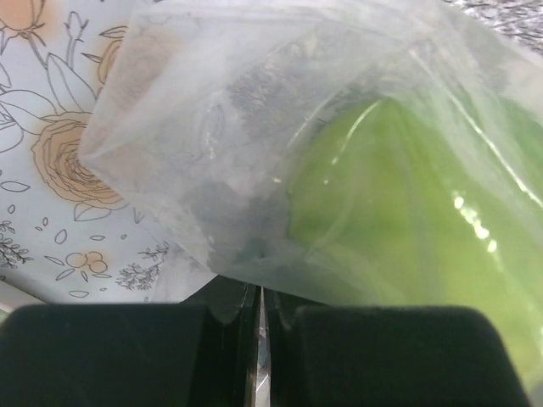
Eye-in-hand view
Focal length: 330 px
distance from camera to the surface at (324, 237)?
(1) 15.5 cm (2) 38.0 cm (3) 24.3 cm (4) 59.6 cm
(1) 15.5 cm
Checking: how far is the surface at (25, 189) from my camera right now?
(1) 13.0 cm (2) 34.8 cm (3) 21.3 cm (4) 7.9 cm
(1) 13.0 cm
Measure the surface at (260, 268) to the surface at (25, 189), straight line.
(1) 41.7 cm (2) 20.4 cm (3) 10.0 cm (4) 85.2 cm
(3) 10.0 cm
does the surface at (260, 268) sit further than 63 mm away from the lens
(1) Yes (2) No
(1) Yes
